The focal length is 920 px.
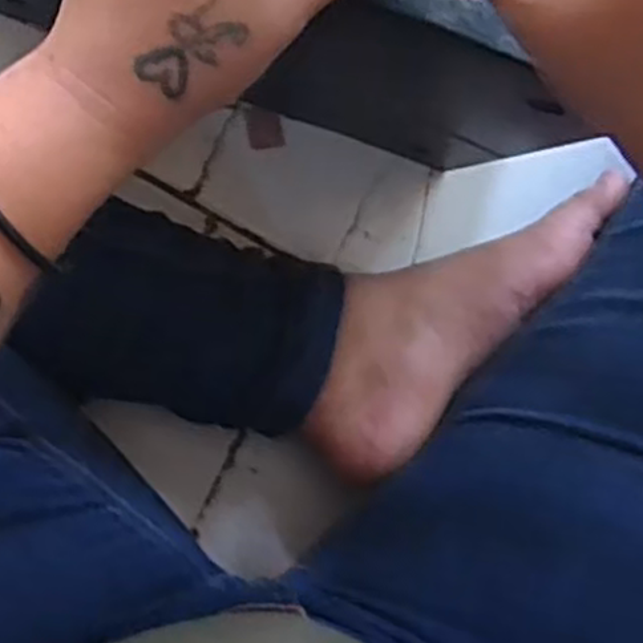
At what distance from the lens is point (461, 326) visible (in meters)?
0.473

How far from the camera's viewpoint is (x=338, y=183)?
1.691 ft

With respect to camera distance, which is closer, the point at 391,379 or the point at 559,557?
the point at 559,557

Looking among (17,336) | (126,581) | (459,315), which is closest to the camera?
(126,581)

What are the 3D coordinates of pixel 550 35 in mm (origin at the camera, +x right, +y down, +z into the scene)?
(57, -72, 232)

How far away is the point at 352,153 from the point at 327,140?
0.053 feet

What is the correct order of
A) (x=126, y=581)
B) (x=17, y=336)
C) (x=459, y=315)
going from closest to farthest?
(x=126, y=581) → (x=17, y=336) → (x=459, y=315)

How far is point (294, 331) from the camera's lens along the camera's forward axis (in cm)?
44.8

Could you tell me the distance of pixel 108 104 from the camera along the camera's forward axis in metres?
0.249

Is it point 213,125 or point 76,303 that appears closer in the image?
point 76,303

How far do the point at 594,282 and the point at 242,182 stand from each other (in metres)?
0.187

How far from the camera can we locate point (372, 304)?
472mm

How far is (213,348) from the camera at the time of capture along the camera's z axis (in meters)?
0.456

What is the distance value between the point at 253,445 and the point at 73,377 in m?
0.111

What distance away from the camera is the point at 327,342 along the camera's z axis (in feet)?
1.490

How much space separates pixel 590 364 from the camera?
429 millimetres

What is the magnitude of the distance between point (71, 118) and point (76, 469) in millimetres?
181

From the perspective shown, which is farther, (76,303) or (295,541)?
(295,541)

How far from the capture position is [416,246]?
530mm

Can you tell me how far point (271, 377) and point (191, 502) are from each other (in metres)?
0.096

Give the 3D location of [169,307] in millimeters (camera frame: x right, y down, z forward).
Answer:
(-74, -7, 446)

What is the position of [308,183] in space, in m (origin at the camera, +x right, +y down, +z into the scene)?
(-0.007, -0.077, 0.513)
